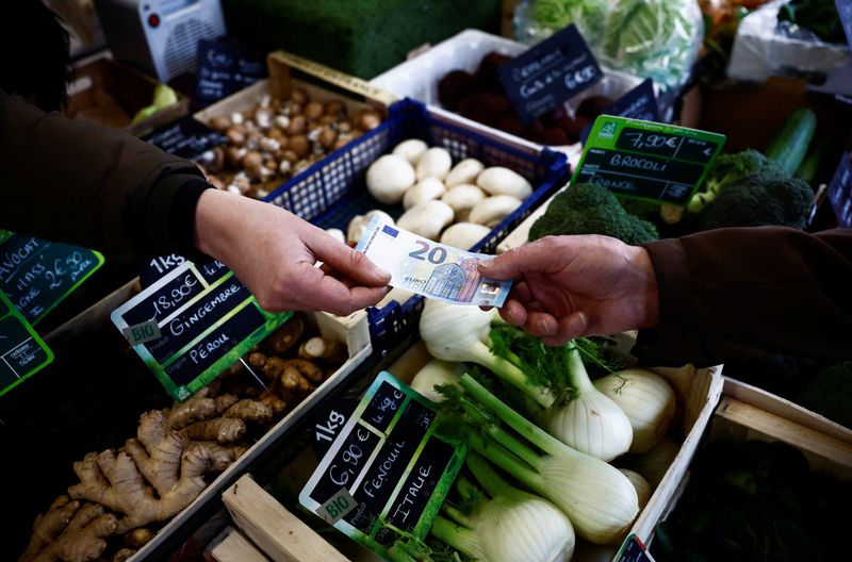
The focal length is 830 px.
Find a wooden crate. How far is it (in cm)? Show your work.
Pixel: (289, 83)
Edges: (193, 115), (391, 94)
Apparent size = sqrt((391 - 193)^2 + (115 - 94)^2) = 199 px
Real size: about 27.3 cm
Depth = focal length * real size / apparent size = 830 * 27.3 / 199 = 113.9 cm
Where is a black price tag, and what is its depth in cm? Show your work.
Pixel: (193, 325)
Edges: (129, 340), (289, 314)
Apparent size = sqrt((289 - 129)^2 + (340 - 314)^2) = 162 px
Real size: about 13.8 cm
Depth = focal length * real size / apparent size = 830 * 13.8 / 162 = 70.7 cm
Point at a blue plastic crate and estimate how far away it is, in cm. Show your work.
Pixel: (351, 194)
Edges: (266, 200), (562, 153)
Apparent size = sqrt((562 - 266)^2 + (200 - 153)^2) = 300 px
Real size: about 36.4 cm
Depth = focal length * real size / apparent size = 830 * 36.4 / 300 = 100.7 cm
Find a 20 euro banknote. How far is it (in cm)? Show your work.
Pixel: (430, 266)
Edges: (361, 236), (505, 298)
Apparent size = sqrt((505 - 361)^2 + (298 - 236)^2) = 157 px
Real size: about 12.8 cm
Depth = focal length * real size / apparent size = 830 * 12.8 / 157 = 67.7 cm
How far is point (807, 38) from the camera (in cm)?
109.6
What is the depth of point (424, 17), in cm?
118.8
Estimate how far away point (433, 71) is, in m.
1.180
